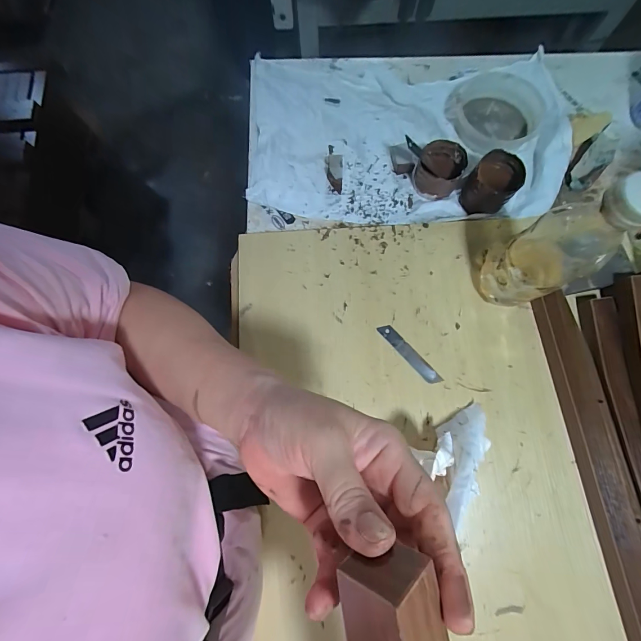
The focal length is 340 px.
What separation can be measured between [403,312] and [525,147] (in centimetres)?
32.7

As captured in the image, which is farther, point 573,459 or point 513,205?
point 513,205

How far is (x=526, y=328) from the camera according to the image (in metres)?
0.442

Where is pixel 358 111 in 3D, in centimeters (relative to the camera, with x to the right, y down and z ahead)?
(6.2, -33.1, 53.5)

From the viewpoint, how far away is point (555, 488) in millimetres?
391

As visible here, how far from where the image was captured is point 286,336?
1.458ft

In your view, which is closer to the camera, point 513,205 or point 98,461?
point 98,461

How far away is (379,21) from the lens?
1246 millimetres

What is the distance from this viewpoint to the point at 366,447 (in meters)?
0.183

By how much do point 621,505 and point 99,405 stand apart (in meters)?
0.509

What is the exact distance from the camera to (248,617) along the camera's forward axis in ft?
1.043

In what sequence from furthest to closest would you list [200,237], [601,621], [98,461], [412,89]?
[200,237]
[412,89]
[601,621]
[98,461]

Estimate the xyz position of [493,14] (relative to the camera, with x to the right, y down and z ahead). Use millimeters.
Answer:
(703, -1241, 1357)

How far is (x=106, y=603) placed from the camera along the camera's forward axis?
0.162 m

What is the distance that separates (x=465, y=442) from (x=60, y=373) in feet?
1.159

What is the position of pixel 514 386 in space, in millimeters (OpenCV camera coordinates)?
(245, 84, 422)

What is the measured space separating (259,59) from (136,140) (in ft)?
3.901

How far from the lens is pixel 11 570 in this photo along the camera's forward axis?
0.141 meters

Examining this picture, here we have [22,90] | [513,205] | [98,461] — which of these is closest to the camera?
[98,461]

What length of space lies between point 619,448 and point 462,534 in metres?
0.203

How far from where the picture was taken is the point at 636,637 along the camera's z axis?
0.355 meters

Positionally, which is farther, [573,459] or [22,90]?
[22,90]

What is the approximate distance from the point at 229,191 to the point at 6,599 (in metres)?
1.525
